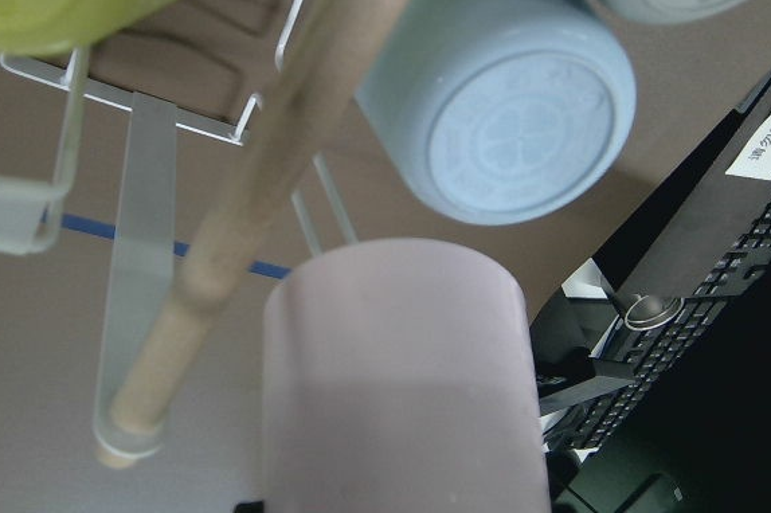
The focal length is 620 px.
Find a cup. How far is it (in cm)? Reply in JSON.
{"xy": [403, 402], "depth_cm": 11.2}
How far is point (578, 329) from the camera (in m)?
0.582
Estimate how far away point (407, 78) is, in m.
0.137
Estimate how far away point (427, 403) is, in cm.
11.2
